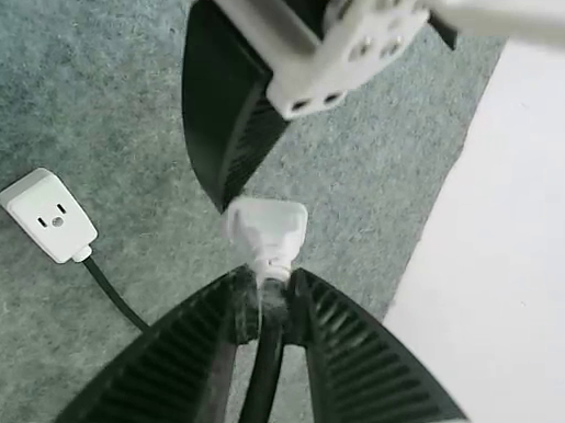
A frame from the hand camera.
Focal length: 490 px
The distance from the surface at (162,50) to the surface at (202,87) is 9 in.
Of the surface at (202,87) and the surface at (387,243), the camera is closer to the surface at (202,87).
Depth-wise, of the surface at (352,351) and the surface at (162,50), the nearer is the surface at (352,351).
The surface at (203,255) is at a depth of 15 in.
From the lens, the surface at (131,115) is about 12 in away.
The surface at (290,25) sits 4 in from the camera.
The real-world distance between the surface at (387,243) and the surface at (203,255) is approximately 8 in.
